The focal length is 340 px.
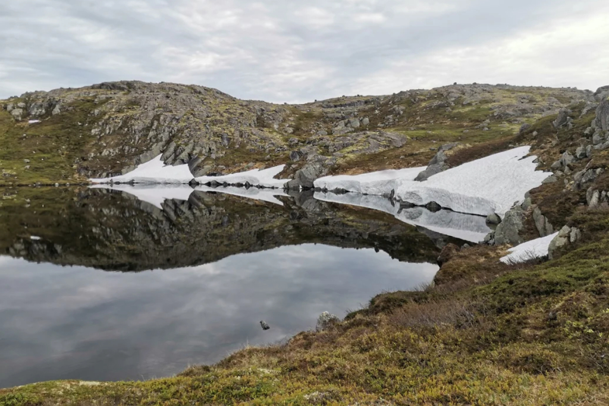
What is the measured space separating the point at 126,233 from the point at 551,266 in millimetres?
50889

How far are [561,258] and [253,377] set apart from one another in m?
17.5

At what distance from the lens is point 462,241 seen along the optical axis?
42.8 m

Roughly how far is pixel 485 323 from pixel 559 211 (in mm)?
23437

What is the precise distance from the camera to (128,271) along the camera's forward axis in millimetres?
34125

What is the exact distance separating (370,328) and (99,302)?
71.2 feet

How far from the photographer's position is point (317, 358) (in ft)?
45.3

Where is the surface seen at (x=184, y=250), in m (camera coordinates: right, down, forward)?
(-14.90, 5.89, 41.91)

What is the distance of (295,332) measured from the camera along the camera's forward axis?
22.0 m

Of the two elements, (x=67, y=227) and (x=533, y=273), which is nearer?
(x=533, y=273)

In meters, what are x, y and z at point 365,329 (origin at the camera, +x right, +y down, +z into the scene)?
(3.12, 6.47, 17.31)

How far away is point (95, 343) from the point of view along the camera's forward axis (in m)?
20.5

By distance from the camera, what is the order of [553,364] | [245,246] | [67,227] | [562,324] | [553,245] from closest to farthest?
[553,364]
[562,324]
[553,245]
[245,246]
[67,227]

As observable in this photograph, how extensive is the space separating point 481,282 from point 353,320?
859cm

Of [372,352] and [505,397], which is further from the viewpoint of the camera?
[372,352]

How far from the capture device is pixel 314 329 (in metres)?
21.9

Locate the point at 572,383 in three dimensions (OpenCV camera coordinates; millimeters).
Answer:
(6926, 4659, 8758)

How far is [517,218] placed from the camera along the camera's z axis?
3622cm

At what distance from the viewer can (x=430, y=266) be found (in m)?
35.0

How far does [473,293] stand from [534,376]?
28.2ft

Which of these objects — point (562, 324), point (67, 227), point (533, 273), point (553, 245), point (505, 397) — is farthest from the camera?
point (67, 227)

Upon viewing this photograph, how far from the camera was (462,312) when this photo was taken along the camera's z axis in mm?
15625

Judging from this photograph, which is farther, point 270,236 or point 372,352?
point 270,236
